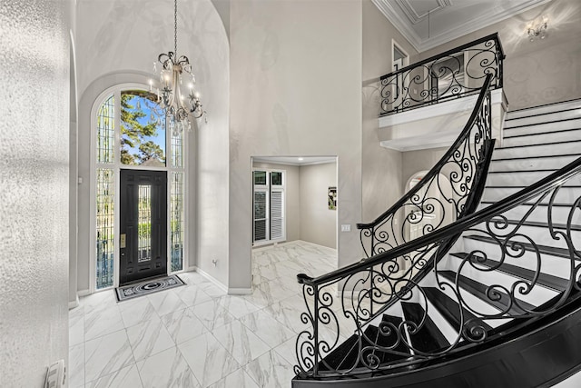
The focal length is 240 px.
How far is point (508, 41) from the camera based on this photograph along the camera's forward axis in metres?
4.96

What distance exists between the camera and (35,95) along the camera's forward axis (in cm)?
56

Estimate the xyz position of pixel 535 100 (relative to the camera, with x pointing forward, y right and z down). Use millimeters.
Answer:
(4750, 4906, -1875)

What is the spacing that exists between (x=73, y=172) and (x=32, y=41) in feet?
13.6

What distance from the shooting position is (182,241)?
531cm

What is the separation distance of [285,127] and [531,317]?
3.67m

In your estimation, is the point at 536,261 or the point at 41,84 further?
the point at 536,261

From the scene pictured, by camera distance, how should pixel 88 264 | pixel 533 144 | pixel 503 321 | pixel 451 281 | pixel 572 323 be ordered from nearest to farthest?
1. pixel 572 323
2. pixel 503 321
3. pixel 451 281
4. pixel 533 144
5. pixel 88 264

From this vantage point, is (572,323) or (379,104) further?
(379,104)

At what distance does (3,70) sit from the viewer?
1.19 ft

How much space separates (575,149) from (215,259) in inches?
208

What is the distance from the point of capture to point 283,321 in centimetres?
331

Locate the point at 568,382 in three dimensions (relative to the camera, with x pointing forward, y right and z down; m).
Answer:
(1.16, 1.36, 0.92)

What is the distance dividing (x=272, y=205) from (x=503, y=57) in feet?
20.7

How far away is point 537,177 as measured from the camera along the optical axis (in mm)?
2535

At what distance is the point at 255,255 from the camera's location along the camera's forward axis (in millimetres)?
6691

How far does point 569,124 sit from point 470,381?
3.61m

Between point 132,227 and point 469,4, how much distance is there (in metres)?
8.12

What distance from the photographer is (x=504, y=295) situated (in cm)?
167

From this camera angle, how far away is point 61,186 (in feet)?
3.66

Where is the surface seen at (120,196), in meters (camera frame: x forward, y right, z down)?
(4.59, -3.30, 0.05)

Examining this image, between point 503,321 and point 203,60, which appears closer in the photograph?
point 503,321

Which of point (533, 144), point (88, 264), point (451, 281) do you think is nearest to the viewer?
point (451, 281)
